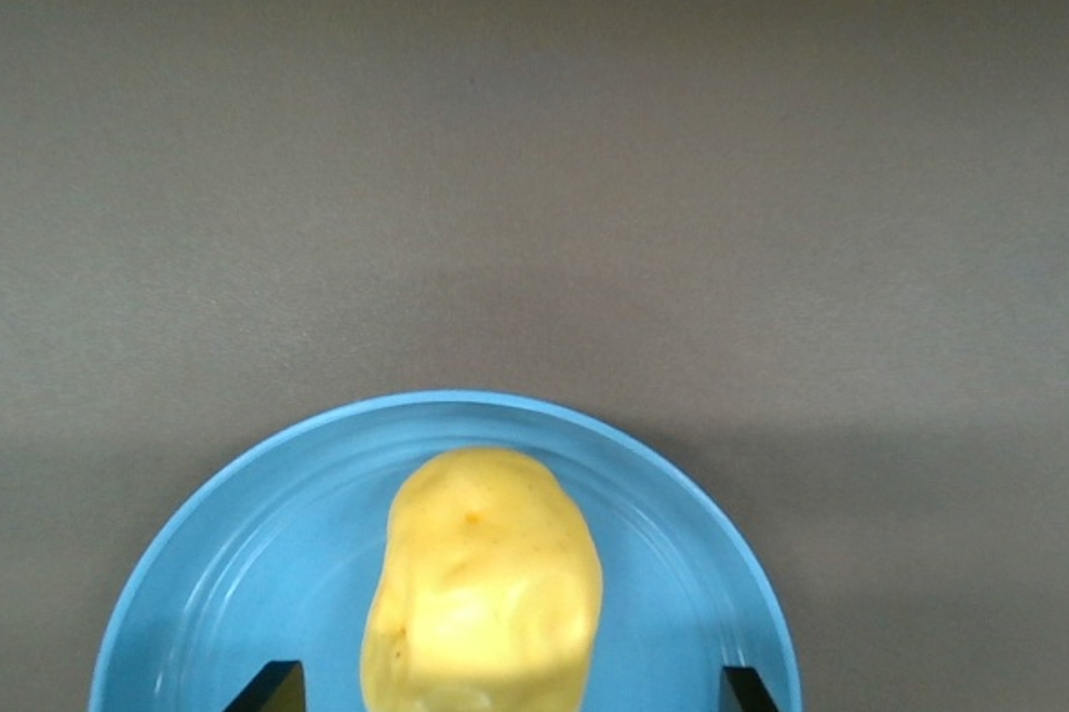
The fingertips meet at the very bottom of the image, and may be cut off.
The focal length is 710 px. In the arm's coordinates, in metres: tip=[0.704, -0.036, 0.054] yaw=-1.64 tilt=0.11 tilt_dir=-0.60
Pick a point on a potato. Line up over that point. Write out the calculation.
Potato: pixel (484, 613)
Going straight down, the gripper lands at: (518, 673)
Gap right in the image: about -0.008 m
Gap up in the image: about 0.015 m
Image right, in the arm's axes = (cos(yaw), sin(yaw)) = (cos(-1.64), sin(-1.64)) = (-0.069, -0.998)
Image up, in the arm's axes = (-sin(yaw), cos(yaw)) = (0.998, -0.069)
Move = gap right * image right + gap up * image up = -0.008 * (-0.069, -0.998) + 0.015 * (0.998, -0.069) = (0.016, 0.007) m
Target = tip + move = (0.704, -0.036) + (0.016, 0.007) = (0.720, -0.029) m
Distance to move = sqrt(0.016^2 + 0.007^2) = 0.017 m
Lined up to begin with (within 0.02 m)? 0.017 < 0.02, so yes
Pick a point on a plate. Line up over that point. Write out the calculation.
Plate: pixel (259, 573)
Going straight down, the gripper lands at: (518, 673)
Gap right in the image: about -0.076 m
Gap up in the image: about 0.017 m
Image right, in the arm's axes = (cos(yaw), sin(yaw)) = (cos(-1.64), sin(-1.64)) = (-0.069, -0.998)
Image up, in the arm's axes = (-sin(yaw), cos(yaw)) = (0.998, -0.069)
Move = gap right * image right + gap up * image up = -0.076 * (-0.069, -0.998) + 0.017 * (0.998, -0.069) = (0.022, 0.075) m
Target = tip + move = (0.704, -0.036) + (0.022, 0.075) = (0.726, 0.039) m
Distance to move = sqrt(0.022^2 + 0.075^2) = 0.078 m
Lined up to begin with (within 0.02 m)? 0.078 >= 0.02, so no
